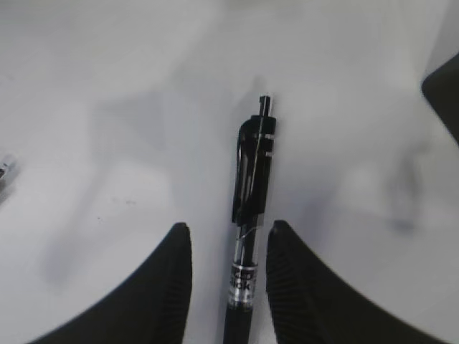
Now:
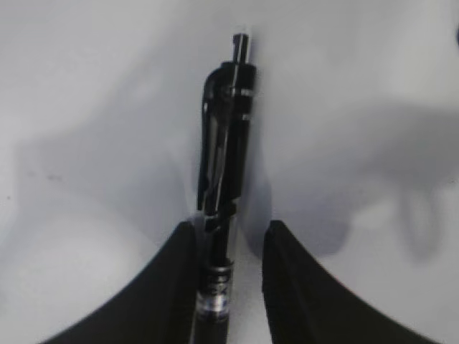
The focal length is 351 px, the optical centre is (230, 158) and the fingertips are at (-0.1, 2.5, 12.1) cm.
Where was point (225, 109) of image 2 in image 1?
[253, 148]
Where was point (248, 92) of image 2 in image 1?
[270, 136]
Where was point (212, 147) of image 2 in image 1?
[244, 177]
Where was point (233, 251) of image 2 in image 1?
[257, 256]
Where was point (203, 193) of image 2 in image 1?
[236, 210]
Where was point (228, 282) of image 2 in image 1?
[251, 279]
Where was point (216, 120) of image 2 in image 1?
[247, 156]
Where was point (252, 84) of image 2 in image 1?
[274, 130]
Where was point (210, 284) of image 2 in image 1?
[237, 279]
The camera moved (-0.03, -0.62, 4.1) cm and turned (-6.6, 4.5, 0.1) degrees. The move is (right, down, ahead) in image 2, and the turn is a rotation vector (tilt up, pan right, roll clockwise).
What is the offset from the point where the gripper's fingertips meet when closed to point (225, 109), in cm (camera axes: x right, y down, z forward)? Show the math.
Match in image 1: (253, 148)
Lens distortion: small
Corrected for the turn = (253, 148) rotated by (6.6, -4.5, -0.1) degrees = (225, 107)
Disparity in y = 107 - 109 = -2 px, too small to triangulate
Estimated depth ≈ 10.9 cm
Right of the camera = (x - centre x) · depth / focal length = (225 - 230) · 10.9 / 351 = -0.2 cm
Down from the camera = (y - centre y) · depth / focal length = (109 - 158) · 10.9 / 351 = -1.5 cm
Offset = (right, down, depth) - fingertips = (-0.2, -1.5, 10.9) - (-0.1, 2.5, 12.1) = (-0.1, -4.0, -1.2) cm
Between the fingers? no
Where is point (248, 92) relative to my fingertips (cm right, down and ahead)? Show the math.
Match in image 1: (270, 136)
Lens distortion: small
Corrected for the turn = (270, 136) rotated by (6.6, -4.5, -0.1) degrees = (243, 95)
Disparity in x = 243 - 248 = -5 px, too small to triangulate
Estimated depth ≈ 11.1 cm
Right of the camera = (x - centre x) · depth / focal length = (248 - 230) · 11.1 / 351 = 0.6 cm
Down from the camera = (y - centre y) · depth / focal length = (92 - 158) · 11.1 / 351 = -2.1 cm
Offset = (right, down, depth) - fingertips = (0.6, -2.1, 11.1) - (-0.1, 2.5, 12.1) = (0.7, -4.6, -1.0) cm
Between the fingers? no
